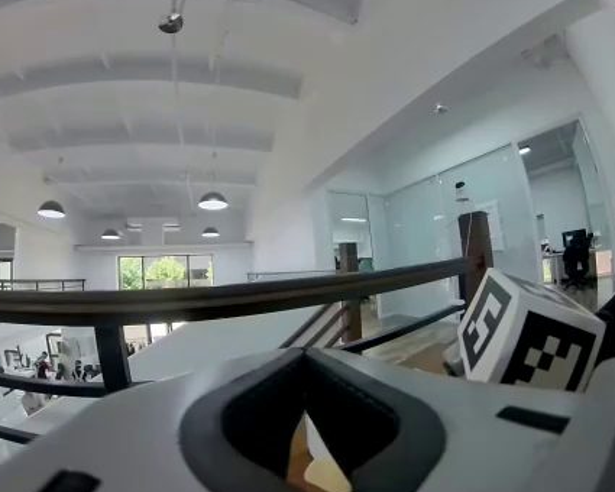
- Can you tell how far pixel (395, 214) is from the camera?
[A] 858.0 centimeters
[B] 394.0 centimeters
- B
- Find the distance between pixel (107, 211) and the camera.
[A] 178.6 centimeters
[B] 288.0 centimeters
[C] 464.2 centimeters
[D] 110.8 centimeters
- C
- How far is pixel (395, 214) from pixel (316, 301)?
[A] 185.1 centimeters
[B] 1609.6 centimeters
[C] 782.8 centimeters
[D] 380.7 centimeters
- D
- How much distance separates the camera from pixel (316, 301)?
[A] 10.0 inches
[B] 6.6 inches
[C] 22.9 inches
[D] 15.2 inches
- C
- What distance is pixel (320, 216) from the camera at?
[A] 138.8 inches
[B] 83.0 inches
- A
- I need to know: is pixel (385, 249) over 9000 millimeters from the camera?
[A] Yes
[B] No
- B
